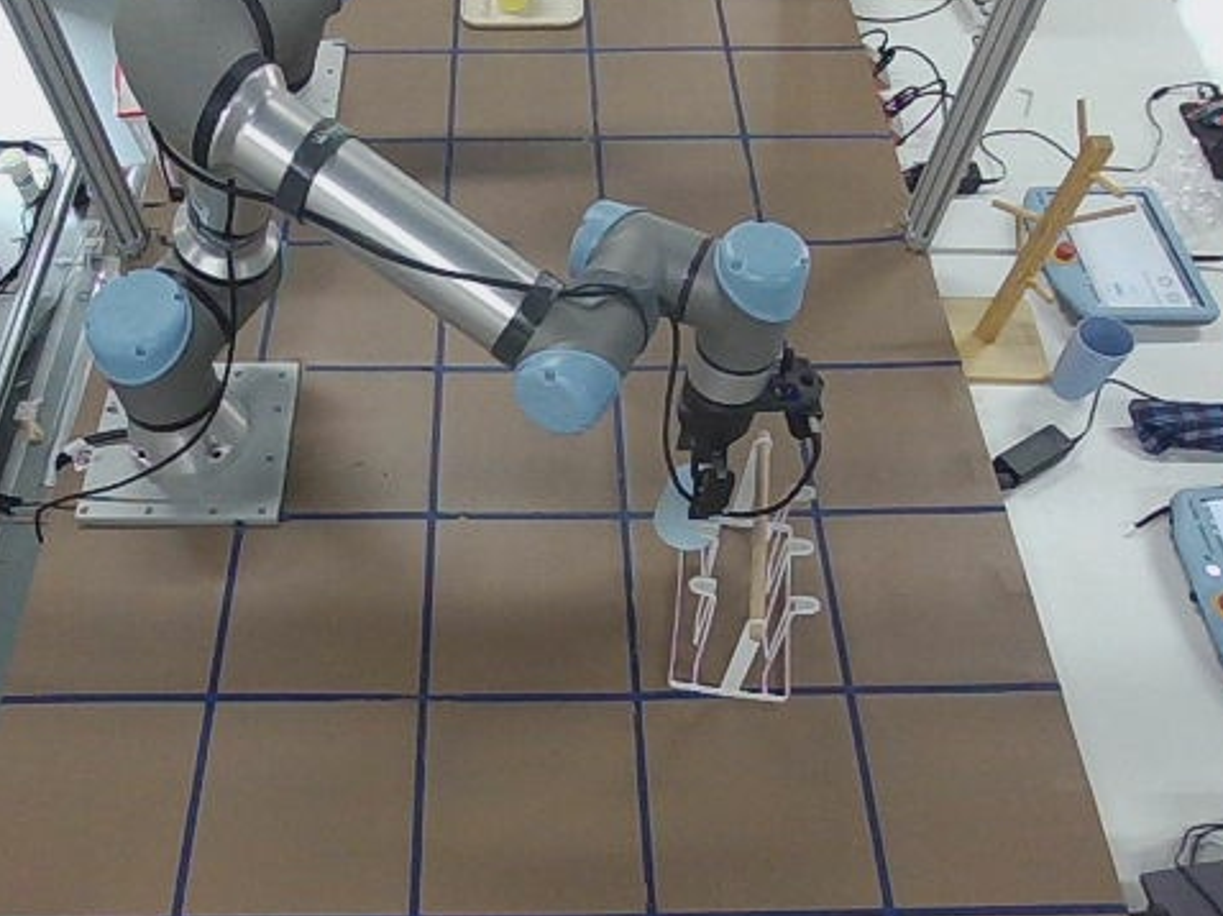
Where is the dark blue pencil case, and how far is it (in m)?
(1160, 428), 1.305 m
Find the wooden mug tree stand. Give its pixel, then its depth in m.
(1006, 333), 1.400 m
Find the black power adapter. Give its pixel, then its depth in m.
(1050, 443), 1.298 m
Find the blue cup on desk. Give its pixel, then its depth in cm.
(1098, 344), 130.1 cm
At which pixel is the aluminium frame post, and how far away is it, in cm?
(983, 101), 119.8 cm
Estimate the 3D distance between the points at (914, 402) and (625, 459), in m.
0.400
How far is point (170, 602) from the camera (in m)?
1.121
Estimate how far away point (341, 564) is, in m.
1.148
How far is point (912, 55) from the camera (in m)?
1.762
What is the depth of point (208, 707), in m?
1.056
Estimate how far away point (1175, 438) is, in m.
1.306
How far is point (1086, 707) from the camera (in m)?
1.127
